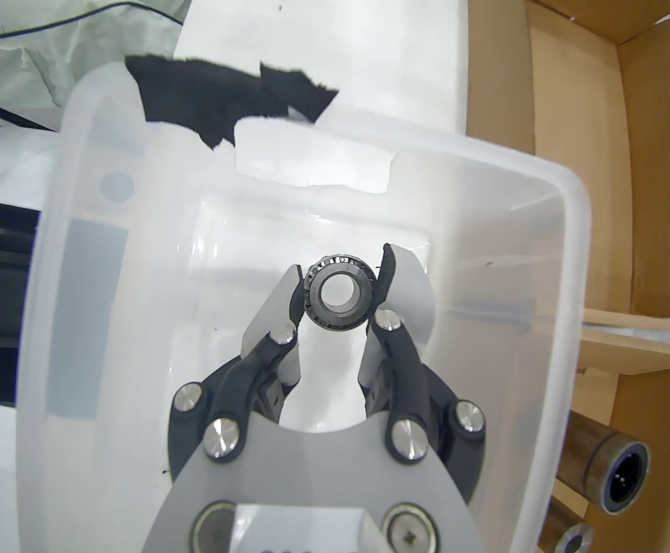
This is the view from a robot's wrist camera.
Prompt: How far are the surface at (x=134, y=412) and the surface at (x=289, y=32) from each other in centimeters? Number only.
Response: 29.2

Prompt: Compared with the surface at (x=132, y=161), is the surface at (x=323, y=249) farther from the camera? Answer yes or no.
Response: yes

Prompt: Tell me the distance from the viewpoint to the surface at (x=289, y=32). Use centimeters. Number only.
Response: 18.1

Prompt: Which of these two is further from the camera: the surface at (x=187, y=44), the surface at (x=513, y=405)?
Response: surface at (x=187, y=44)

Prompt: Estimate how far from the lens the surface at (x=134, y=412) is. Use centimeters. Number only.
Response: 15.4

Prompt: Need depth of the surface at (x=91, y=456) from the camera. Use centimeters. Number only.
Response: 14.9

Prompt: What's the as-the-crow-flies distance from the surface at (x=91, y=456) to the surface at (x=513, y=405) in centimeters? Number only.
Response: 25.2

